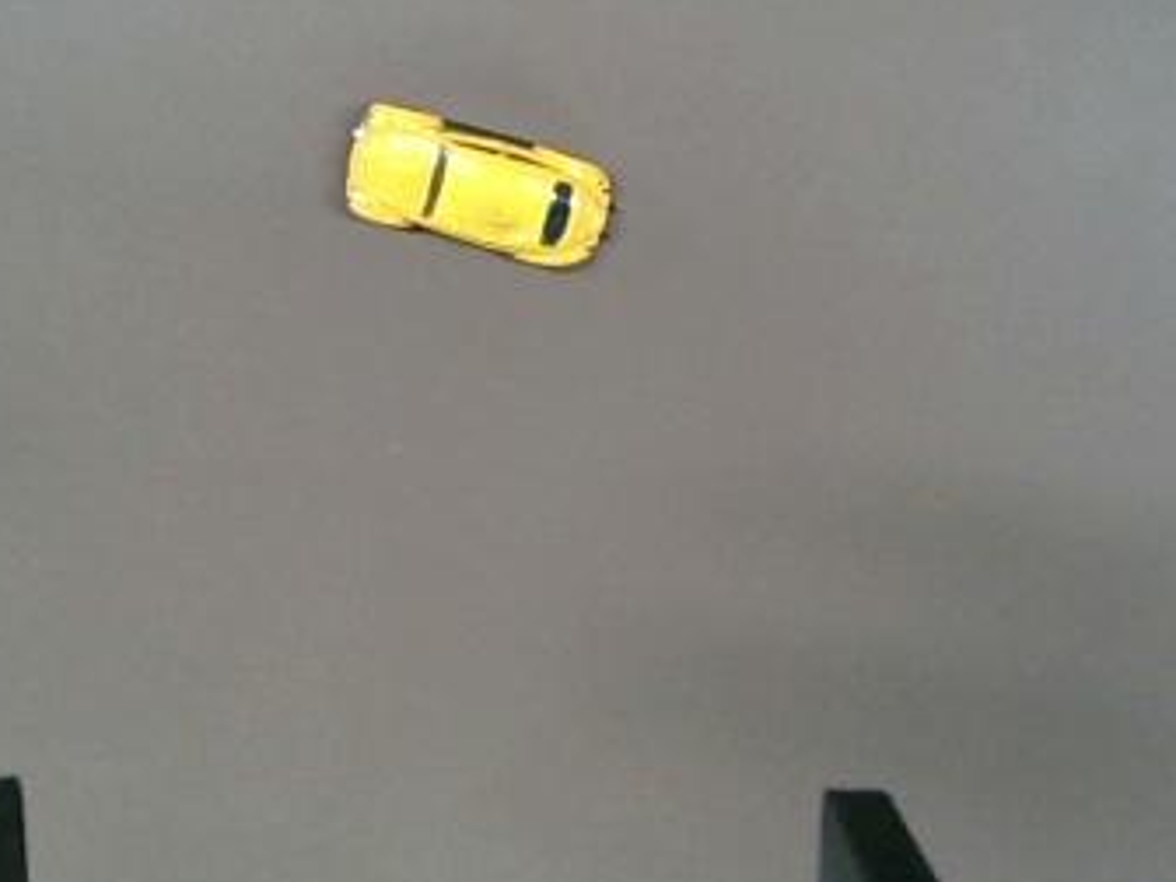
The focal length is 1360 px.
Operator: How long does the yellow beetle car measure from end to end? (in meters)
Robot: 0.105
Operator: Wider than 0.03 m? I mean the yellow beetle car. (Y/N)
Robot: Y.
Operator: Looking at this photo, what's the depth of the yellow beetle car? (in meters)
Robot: 0.532
